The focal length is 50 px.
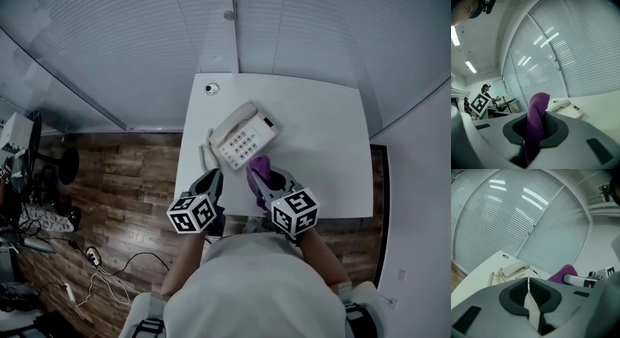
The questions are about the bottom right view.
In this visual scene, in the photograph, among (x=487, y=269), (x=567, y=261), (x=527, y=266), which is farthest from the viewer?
(x=567, y=261)

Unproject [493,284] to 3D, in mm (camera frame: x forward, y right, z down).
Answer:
(144, -168, 128)

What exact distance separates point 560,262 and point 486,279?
949 millimetres

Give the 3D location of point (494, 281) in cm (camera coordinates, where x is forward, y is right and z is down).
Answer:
(15.6, -16.9, 12.0)

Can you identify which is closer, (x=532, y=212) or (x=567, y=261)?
(x=532, y=212)

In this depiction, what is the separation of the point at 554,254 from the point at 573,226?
61.8cm

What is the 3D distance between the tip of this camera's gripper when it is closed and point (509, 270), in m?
0.166

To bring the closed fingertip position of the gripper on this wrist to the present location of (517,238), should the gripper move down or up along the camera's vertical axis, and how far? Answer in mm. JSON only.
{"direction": "up", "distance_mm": 224}

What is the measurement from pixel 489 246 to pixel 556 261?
95.6cm

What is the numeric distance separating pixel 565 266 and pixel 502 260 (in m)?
0.404

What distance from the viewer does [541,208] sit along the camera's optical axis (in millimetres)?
493

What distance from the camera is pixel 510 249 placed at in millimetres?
523

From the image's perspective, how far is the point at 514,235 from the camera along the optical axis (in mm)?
497

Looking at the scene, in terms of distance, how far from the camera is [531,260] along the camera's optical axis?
655 millimetres

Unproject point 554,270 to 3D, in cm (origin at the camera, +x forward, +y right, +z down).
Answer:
(85.0, 34.8, 30.2)

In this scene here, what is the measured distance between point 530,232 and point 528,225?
9.1 cm

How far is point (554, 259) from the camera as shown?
2.535ft

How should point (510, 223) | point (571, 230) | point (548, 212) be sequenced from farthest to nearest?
point (571, 230)
point (548, 212)
point (510, 223)

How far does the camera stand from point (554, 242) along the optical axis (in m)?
0.679

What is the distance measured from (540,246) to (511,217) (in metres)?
0.485

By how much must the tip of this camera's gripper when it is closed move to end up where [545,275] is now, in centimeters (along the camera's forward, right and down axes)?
(51.1, 13.1, 22.8)

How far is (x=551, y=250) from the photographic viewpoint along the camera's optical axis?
703 mm

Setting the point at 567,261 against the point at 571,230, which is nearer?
the point at 571,230

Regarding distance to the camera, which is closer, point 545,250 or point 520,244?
point 520,244

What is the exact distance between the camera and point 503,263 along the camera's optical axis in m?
0.320

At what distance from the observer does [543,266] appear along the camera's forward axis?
2.451ft

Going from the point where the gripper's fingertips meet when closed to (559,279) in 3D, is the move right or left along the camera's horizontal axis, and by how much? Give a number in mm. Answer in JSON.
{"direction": "right", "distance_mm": 76}
